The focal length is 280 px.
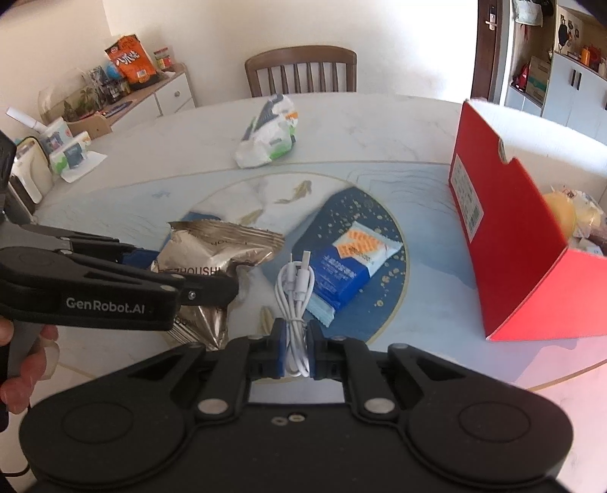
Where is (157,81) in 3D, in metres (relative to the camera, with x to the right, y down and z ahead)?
(-0.573, -0.721, 0.872)

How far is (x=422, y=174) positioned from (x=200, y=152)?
33.1cm

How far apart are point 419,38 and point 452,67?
0.661 ft

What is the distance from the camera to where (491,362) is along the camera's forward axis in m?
0.165

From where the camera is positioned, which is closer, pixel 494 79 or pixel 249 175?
pixel 249 175

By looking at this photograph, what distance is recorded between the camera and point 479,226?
0.688ft

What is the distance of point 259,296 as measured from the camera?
0.220m

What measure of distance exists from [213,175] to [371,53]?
1.015 metres

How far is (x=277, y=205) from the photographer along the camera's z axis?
300mm

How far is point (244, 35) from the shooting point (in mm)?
882

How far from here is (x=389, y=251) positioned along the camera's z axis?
0.230m

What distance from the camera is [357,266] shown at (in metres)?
0.218

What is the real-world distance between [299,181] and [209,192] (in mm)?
113

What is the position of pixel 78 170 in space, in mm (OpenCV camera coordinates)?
(-496, -201, 471)

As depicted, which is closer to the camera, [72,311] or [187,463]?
[187,463]

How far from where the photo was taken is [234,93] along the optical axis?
109.7 cm

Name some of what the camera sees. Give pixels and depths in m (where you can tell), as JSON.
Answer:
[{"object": "sideboard", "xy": [152, 95], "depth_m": 0.792}, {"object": "red box", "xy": [520, 266], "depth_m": 0.139}, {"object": "coiled white cable", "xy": [296, 296]}, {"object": "counter", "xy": [379, 144], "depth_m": 0.366}]

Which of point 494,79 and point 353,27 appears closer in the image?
point 353,27
